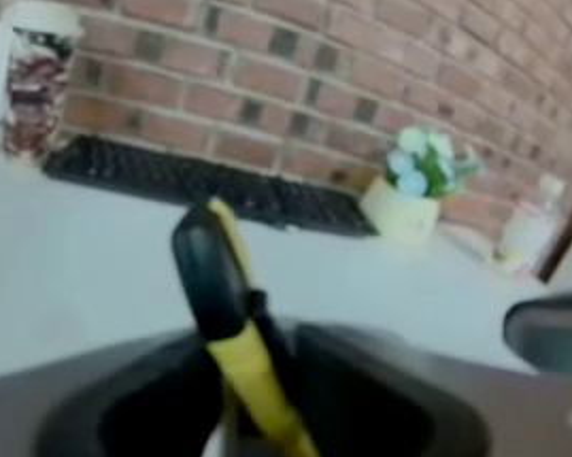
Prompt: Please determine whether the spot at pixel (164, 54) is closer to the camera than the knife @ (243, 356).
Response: no

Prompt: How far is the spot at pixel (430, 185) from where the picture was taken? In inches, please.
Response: The camera sees the spot at pixel (430, 185) at a depth of 16.8in.

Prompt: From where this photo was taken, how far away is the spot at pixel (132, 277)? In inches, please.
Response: From the viewpoint of this photo, the spot at pixel (132, 277) is 9.4in away.

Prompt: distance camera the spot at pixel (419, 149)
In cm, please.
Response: In camera coordinates, the spot at pixel (419, 149) has a depth of 40.7cm.

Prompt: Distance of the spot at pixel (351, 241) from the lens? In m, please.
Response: Along the camera's viewing axis, the spot at pixel (351, 241) is 0.430m out.

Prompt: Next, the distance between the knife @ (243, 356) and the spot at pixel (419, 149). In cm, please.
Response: The estimated distance from the spot at pixel (419, 149) to the knife @ (243, 356) is 39.5cm.

